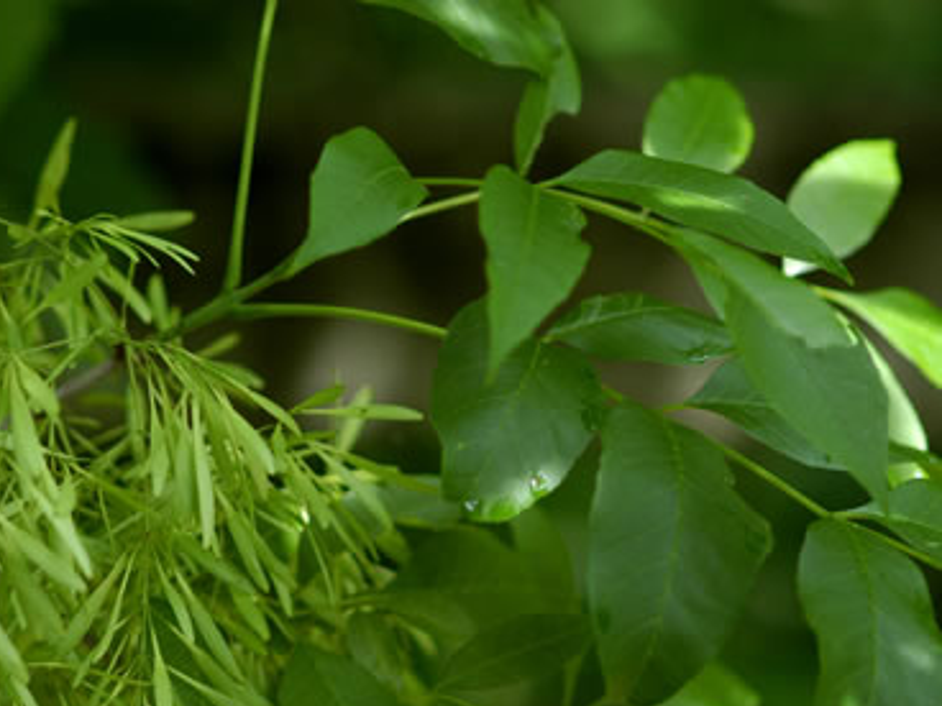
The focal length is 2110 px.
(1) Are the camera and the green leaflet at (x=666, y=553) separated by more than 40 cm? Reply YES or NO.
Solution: YES
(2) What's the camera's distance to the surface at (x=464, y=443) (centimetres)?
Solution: 58
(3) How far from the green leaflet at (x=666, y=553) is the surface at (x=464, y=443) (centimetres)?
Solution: 6
